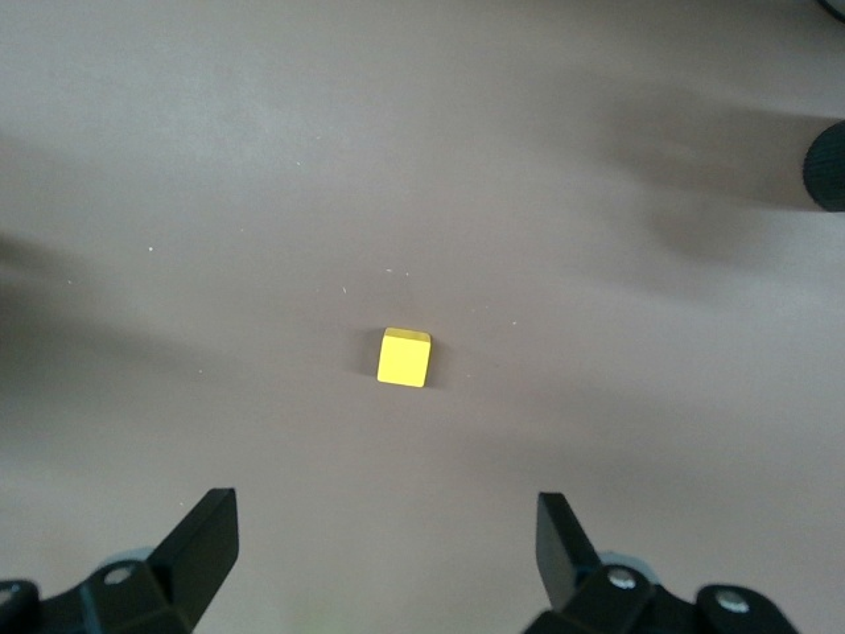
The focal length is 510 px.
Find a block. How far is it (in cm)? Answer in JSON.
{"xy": [404, 357], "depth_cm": 53.0}
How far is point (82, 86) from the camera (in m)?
0.532
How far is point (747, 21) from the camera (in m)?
0.513
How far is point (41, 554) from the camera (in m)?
0.630
